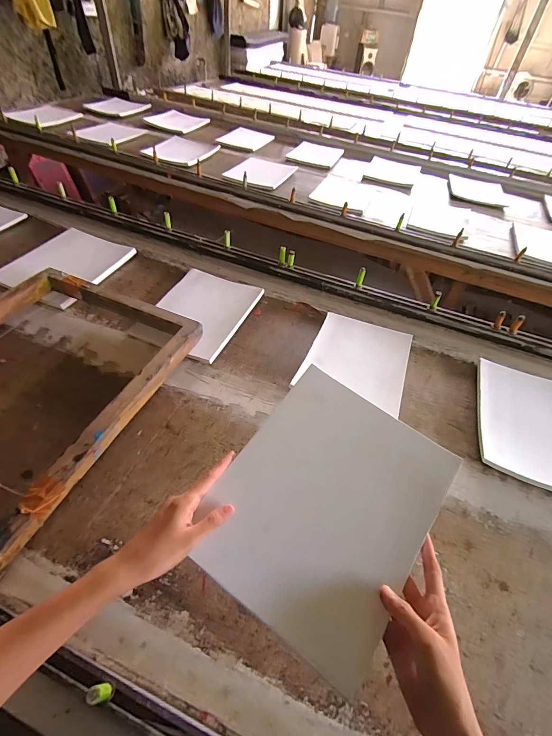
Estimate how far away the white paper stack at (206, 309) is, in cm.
79.4
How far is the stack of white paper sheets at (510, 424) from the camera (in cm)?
64.8
